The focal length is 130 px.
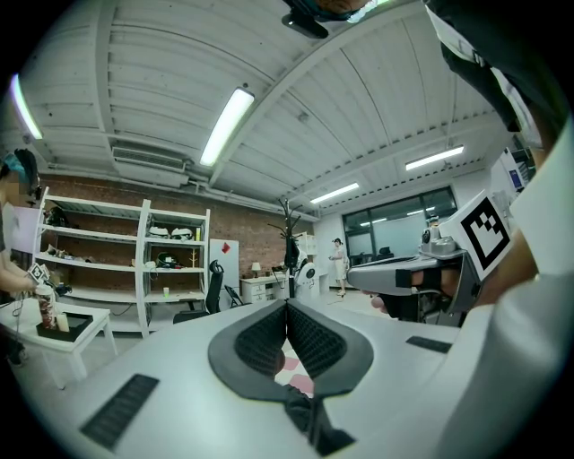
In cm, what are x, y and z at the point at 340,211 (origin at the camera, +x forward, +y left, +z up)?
(448.6, -186.0, 71.6)

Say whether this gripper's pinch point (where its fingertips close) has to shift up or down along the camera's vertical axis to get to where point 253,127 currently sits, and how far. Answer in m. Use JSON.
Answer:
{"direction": "up", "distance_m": 1.495}

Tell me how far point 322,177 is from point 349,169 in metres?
0.61

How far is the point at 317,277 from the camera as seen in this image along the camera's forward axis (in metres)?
3.76

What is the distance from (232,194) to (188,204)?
943mm

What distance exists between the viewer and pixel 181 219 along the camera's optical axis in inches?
76.93

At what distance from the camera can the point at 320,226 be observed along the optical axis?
4966 millimetres

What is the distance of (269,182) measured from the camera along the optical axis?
2982mm

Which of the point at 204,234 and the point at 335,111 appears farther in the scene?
the point at 204,234

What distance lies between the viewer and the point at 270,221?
3.72 metres

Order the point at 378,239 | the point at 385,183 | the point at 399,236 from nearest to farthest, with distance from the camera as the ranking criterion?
the point at 385,183, the point at 399,236, the point at 378,239

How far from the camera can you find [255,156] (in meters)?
2.15

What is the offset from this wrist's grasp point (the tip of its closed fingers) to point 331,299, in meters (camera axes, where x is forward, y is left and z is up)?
(3.248, -1.205, -1.800)

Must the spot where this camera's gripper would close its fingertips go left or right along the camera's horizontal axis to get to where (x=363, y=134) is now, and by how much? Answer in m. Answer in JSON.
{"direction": "right", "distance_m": 1.199}

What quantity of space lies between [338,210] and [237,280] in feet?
12.73

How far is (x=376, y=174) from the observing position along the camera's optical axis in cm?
273.1

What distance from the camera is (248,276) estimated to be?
3005 millimetres

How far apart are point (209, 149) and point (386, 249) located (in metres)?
4.68

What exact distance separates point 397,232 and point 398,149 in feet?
9.28

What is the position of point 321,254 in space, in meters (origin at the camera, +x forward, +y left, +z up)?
(4.826, -1.273, -0.821)

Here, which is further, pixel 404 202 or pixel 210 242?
pixel 404 202

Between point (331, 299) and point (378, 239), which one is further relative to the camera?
point (378, 239)

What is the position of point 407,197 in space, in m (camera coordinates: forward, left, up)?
(3.413, -3.853, 1.089)

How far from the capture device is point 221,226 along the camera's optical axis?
2.81 meters

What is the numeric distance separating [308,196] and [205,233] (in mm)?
2846

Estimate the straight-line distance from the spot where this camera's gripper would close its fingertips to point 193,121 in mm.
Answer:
2287

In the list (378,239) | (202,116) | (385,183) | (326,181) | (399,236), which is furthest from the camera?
(378,239)
